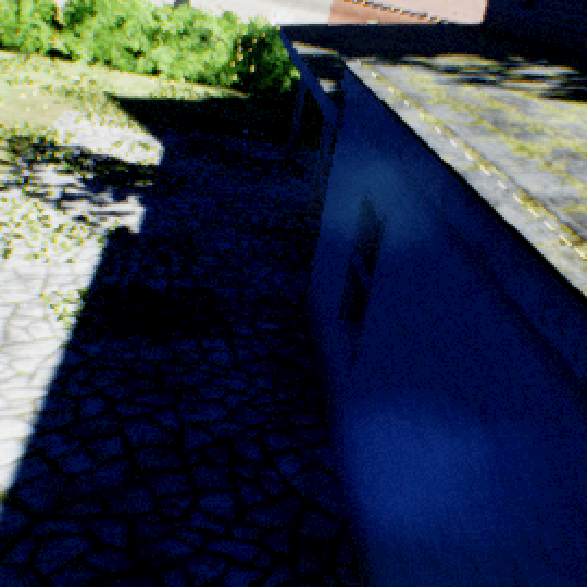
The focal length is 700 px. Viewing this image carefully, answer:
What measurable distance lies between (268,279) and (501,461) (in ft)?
25.1

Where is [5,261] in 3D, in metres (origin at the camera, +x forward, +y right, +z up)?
(9.96, -3.74, 0.40)

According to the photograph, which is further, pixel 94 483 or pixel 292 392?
pixel 292 392

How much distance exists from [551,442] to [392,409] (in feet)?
7.89

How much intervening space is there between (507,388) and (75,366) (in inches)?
222

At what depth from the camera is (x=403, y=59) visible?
27.3 feet

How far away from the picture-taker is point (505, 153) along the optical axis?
4.38 metres

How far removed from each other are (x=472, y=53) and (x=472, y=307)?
10.2 meters

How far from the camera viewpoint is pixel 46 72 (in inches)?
855

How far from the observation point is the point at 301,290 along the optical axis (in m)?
10.6

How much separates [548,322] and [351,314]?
4.68m

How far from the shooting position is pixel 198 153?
16.6 metres

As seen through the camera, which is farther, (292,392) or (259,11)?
(259,11)

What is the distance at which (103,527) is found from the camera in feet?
19.1

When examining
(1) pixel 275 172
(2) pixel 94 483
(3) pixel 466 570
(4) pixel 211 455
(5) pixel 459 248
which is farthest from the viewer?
(1) pixel 275 172

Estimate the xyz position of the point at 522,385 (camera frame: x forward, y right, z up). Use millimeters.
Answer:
(3224, 1119, -450)

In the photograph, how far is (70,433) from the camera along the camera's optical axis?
22.5 ft

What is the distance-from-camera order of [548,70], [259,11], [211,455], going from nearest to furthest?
1. [211,455]
2. [548,70]
3. [259,11]

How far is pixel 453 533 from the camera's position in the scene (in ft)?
12.6

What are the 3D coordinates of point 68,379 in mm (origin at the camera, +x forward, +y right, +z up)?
(7649, -2278, -914)

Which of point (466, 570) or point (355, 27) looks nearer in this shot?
point (466, 570)

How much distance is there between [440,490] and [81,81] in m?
20.0

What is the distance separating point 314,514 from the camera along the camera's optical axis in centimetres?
624
